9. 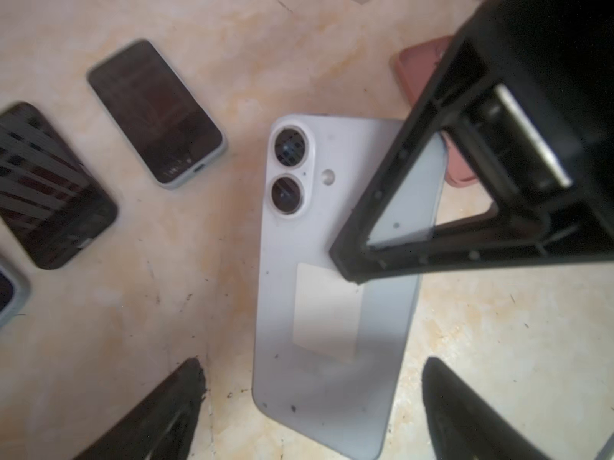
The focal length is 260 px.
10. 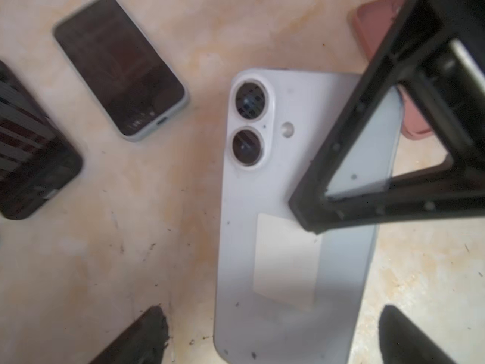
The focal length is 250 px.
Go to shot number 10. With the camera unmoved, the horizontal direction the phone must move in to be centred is right.
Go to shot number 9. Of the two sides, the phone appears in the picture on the left.
